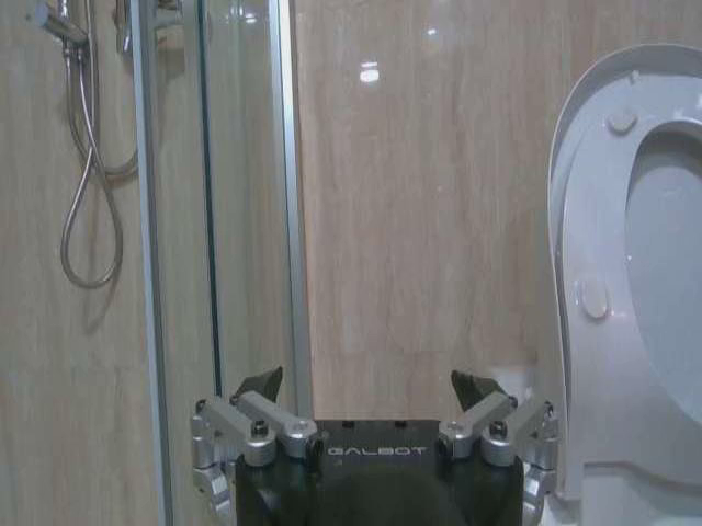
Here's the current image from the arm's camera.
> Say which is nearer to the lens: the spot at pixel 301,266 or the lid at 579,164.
lid at 579,164
